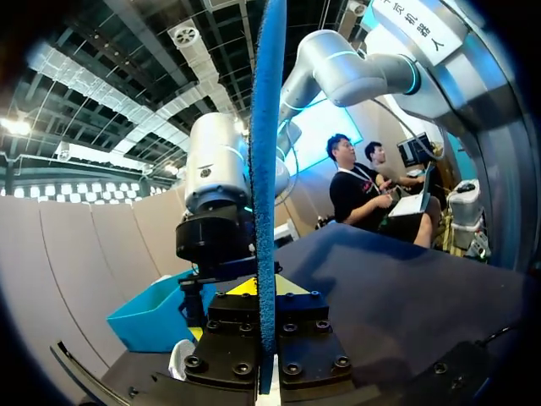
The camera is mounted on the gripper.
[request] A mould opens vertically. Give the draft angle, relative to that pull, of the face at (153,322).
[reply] Approx. 2°.
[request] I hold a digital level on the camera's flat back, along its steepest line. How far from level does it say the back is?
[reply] Approx. 90°.
